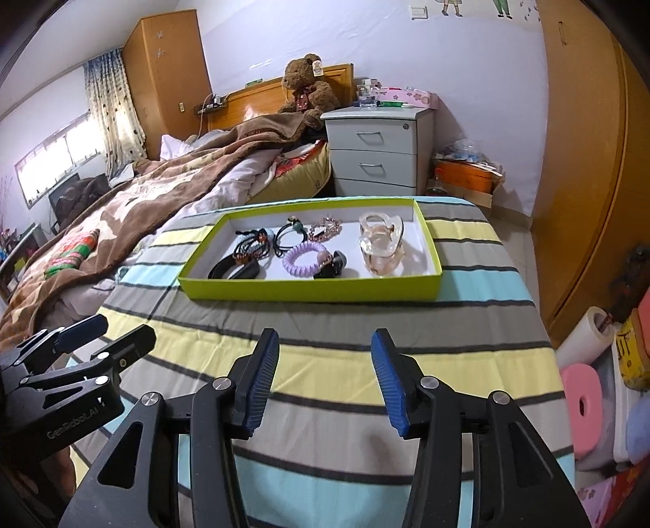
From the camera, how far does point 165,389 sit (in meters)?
0.180

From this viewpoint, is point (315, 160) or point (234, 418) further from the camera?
point (315, 160)

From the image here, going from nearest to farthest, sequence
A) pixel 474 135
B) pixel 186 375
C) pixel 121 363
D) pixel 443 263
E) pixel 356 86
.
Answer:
1. pixel 121 363
2. pixel 186 375
3. pixel 443 263
4. pixel 474 135
5. pixel 356 86

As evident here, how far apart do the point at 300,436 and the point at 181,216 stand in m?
0.637

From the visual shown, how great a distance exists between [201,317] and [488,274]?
1.025 feet

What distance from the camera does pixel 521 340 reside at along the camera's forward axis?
16.3 centimetres

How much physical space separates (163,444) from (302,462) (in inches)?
4.58

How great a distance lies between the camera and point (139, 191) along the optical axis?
1055 mm

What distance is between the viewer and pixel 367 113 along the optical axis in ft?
2.672

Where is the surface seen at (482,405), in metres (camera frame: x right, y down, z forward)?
(0.055, 0.046, 0.065)

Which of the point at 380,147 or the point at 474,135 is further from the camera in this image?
the point at 474,135

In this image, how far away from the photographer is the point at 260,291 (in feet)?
0.772

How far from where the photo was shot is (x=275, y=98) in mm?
1370

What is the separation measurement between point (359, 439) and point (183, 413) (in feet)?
0.404

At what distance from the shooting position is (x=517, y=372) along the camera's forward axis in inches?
5.70

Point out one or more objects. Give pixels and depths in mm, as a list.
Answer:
- lime-green tray (309, 289): 224 mm

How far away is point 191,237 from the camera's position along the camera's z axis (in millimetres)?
382

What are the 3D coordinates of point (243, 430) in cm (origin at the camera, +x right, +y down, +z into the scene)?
(-2.4, 4.7, 6.2)
